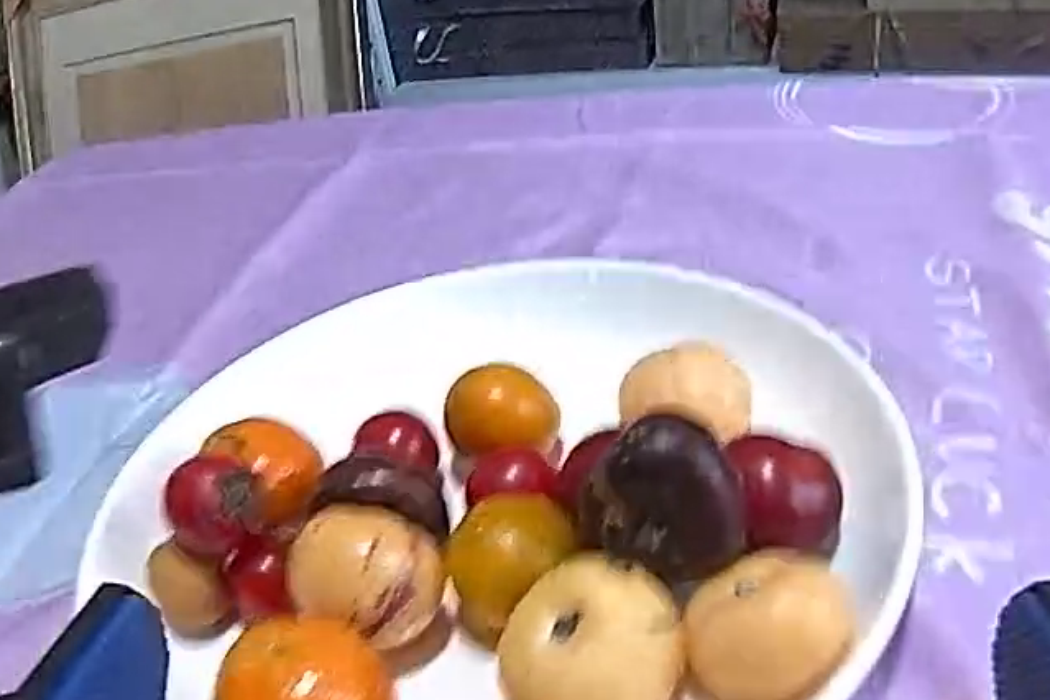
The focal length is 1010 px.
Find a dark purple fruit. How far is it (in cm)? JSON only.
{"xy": [661, 503], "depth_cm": 24.7}
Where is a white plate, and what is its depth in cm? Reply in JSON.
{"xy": [571, 324], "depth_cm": 38.7}
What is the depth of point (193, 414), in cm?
35.1
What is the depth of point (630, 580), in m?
0.238
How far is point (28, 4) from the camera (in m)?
1.422
